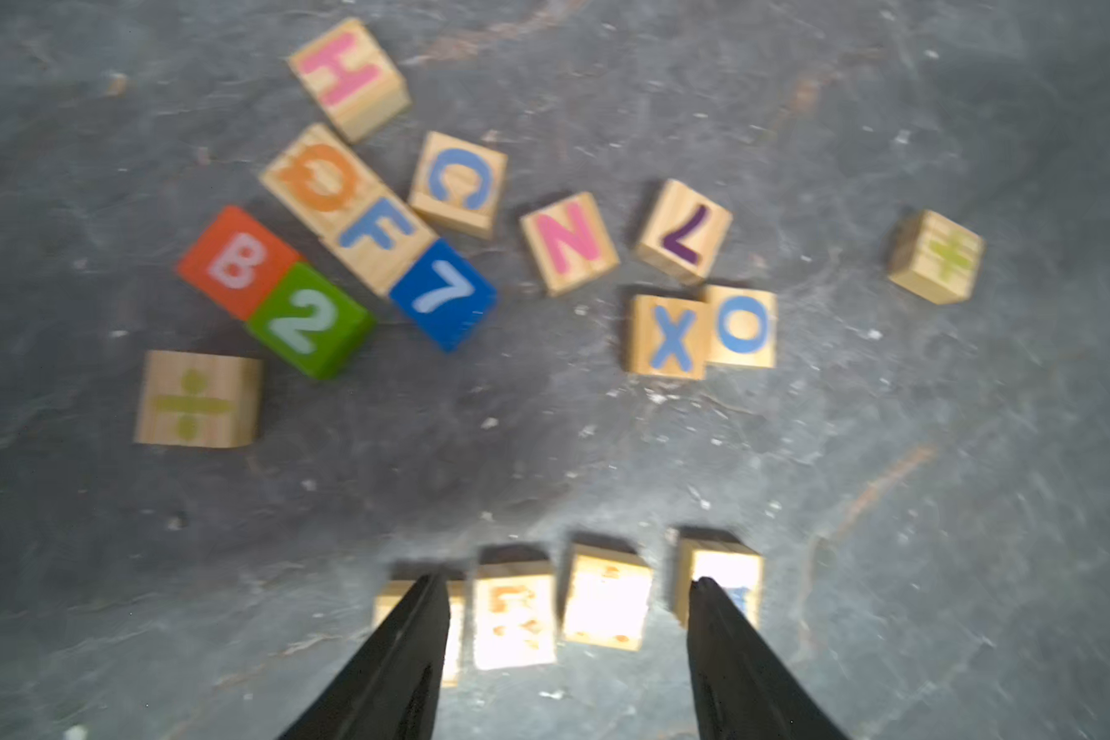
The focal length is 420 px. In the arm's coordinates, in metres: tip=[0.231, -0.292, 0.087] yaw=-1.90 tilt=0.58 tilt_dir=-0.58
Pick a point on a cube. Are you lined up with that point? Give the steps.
Cube: pixel (680, 240)
Going straight down, the gripper lands at: (531, 515)
Offset right in the image ≈ 0.059 m
Offset up in the image ≈ 0.105 m
Image right, in the arm's axes = (cos(yaw), sin(yaw)) = (cos(-1.90), sin(-1.90)) = (-0.323, -0.946)
Image up, in the arm's axes = (-sin(yaw), cos(yaw)) = (0.946, -0.323)
Move = offset right × image right + offset up × image up = 0.059 × (-0.323, -0.946) + 0.105 × (0.946, -0.323) = (0.080, -0.090) m
Target = tip + move = (0.231, -0.292) + (0.080, -0.090) = (0.311, -0.382) m
Length of the move = √(0.080² + (-0.090)²) = 0.120 m
Lined up (within 0.02 m)? 0.120 ≥ 0.02, so no
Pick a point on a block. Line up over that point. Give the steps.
Block: pixel (201, 392)
Going straight down, the gripper lands at: (531, 515)
Offset right in the image ≈ -0.116 m
Offset up in the image ≈ 0.046 m
Image right, in the arm's axes = (cos(yaw), sin(yaw)) = (cos(-1.90), sin(-1.90)) = (-0.323, -0.946)
Image up, in the arm's axes = (-sin(yaw), cos(yaw)) = (0.946, -0.323)
Move = offset right × image right + offset up × image up = -0.116 × (-0.323, -0.946) + 0.046 × (0.946, -0.323) = (0.081, 0.095) m
Target = tip + move = (0.231, -0.292) + (0.081, 0.095) = (0.312, -0.197) m
Length of the move = √(0.081² + 0.095²) = 0.125 m
Lined up already (within 0.02 m)? 0.125 ≥ 0.02, so no
